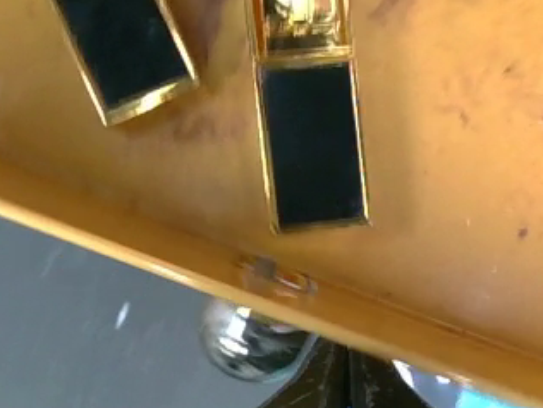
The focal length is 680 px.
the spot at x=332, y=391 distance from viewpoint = 10.2 centimeters
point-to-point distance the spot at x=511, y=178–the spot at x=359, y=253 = 6.3 centimeters
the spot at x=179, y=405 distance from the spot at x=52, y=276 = 7.0 centimeters
